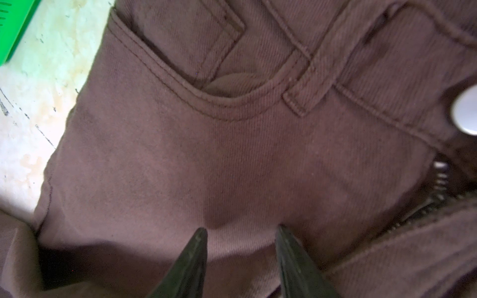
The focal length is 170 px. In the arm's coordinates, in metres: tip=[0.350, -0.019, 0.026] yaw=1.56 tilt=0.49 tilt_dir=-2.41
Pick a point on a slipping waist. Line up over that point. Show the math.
Slipping waist: at (374, 85)
Going straight down, the gripper lands at: (244, 234)
Offset right in the image ≈ 0.060 m
Offset up in the image ≈ 0.080 m
Image right, in the arm's axes = (cos(yaw), sin(yaw)) = (cos(1.56), sin(1.56)) = (0.011, 1.000)
Image up, in the arm's axes = (-sin(yaw), cos(yaw)) = (-1.000, 0.011)
Move = offset right × image right + offset up × image up = 0.060 × (0.011, 1.000) + 0.080 × (-1.000, 0.011) = (-0.079, 0.061) m
Target = tip + move = (0.350, -0.019) + (-0.079, 0.061) = (0.271, 0.042) m
Length of the move = √((-0.079)² + 0.061²) = 0.100 m
Already lined up (within 0.02 m)? 0.100 ≥ 0.02, so no
